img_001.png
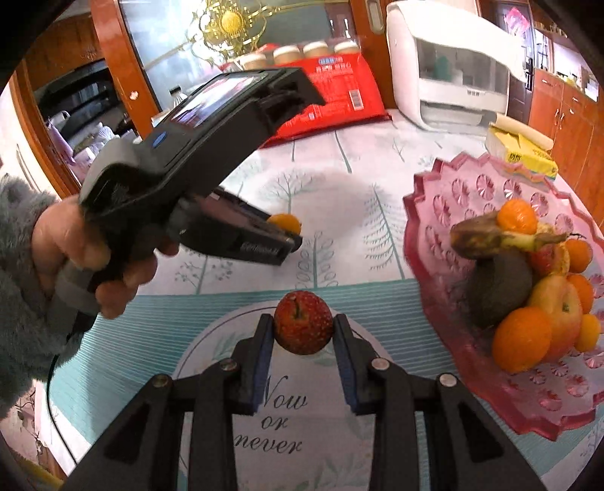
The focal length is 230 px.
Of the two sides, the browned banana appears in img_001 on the right.
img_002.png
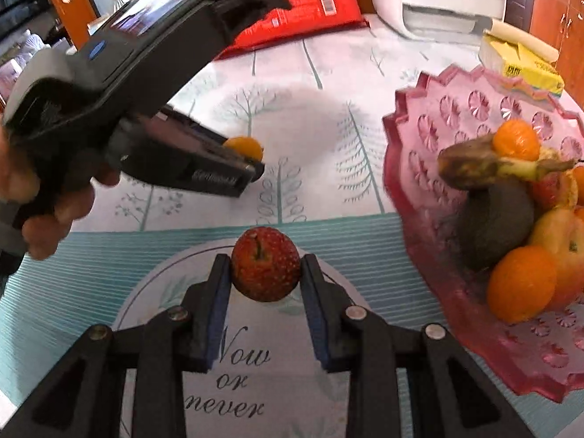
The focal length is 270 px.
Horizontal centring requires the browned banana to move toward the left.
